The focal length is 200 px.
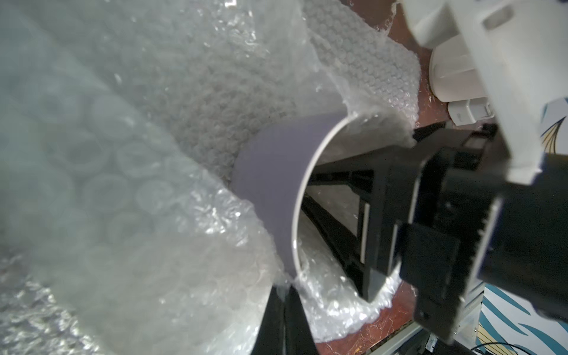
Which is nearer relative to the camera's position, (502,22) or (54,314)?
(502,22)

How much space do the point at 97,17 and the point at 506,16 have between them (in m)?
0.173

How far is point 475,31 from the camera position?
0.067 meters

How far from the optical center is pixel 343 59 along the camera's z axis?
189 mm

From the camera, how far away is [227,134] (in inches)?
5.56

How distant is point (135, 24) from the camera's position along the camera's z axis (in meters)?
0.108

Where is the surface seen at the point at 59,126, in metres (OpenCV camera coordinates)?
(-0.109, -0.023, 0.097)

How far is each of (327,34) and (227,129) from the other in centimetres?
12.1

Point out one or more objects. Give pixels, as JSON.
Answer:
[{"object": "bubble wrap", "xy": [172, 246]}, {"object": "pale lavender mug", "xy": [270, 190]}]

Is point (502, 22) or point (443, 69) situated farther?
point (443, 69)

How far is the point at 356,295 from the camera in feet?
0.331

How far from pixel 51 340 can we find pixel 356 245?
172 mm

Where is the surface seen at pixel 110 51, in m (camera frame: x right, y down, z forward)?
(-0.091, -0.061, 0.104)

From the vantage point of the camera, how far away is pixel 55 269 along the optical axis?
105mm

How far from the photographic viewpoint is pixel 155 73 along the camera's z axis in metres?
0.116

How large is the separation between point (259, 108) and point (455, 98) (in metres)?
0.283

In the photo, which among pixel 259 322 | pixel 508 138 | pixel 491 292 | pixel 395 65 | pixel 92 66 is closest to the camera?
pixel 508 138

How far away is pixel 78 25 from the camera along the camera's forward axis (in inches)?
3.84
